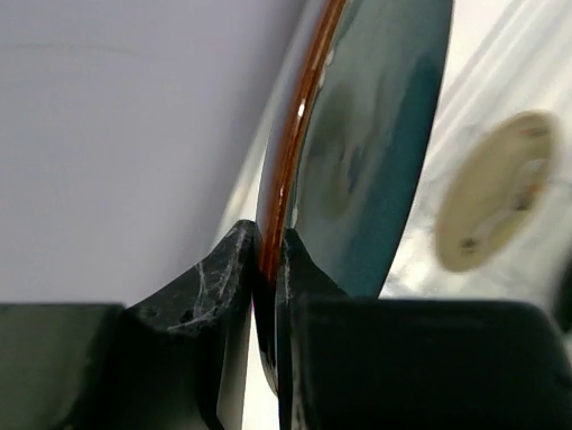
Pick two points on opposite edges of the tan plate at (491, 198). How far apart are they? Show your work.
Physical size ≈ 15.0 cm
Edge pixels: (446, 268), (545, 114)
Size in pixels = sqrt((545 - 446)^2 + (268 - 114)^2) = 183 px
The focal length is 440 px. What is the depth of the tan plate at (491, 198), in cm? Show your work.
Depth = focal length * physical size / size in pixels = 440 * 15.0 / 183 = 36.1 cm
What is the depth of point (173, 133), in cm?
51.0
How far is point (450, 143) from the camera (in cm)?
47.1
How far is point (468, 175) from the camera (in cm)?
33.5
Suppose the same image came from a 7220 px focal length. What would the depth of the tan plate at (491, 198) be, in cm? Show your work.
Depth = focal length * physical size / size in pixels = 7220 * 15.0 / 183 = 591.8 cm
